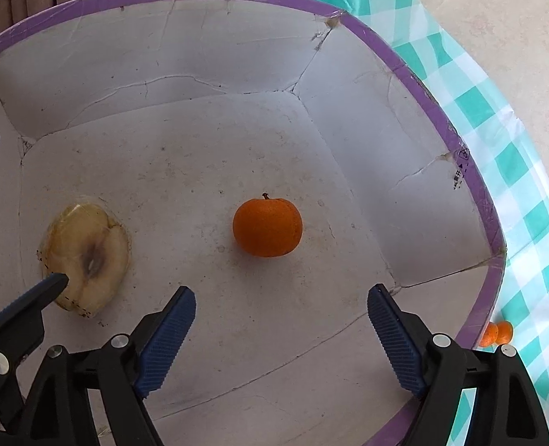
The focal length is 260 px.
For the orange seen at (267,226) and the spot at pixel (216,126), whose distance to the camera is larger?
spot at pixel (216,126)
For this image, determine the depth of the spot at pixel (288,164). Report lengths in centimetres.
22.2
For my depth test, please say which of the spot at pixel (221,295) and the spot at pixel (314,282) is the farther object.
spot at pixel (314,282)
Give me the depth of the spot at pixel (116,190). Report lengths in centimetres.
16.2
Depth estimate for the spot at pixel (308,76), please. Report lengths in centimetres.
23.2
